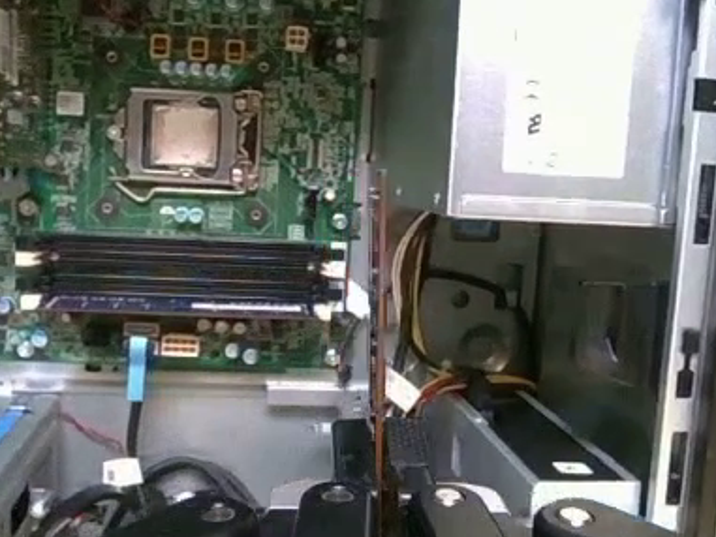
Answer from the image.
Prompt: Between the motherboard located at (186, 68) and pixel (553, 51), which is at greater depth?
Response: the motherboard located at (186, 68)

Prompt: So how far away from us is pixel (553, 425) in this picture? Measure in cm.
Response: around 33.0 centimeters

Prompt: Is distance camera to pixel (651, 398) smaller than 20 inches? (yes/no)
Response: yes

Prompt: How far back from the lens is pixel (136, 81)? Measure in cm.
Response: around 36.1 centimeters

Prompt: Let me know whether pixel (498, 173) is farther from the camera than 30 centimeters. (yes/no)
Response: no

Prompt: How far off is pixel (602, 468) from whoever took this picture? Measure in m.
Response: around 0.284 meters

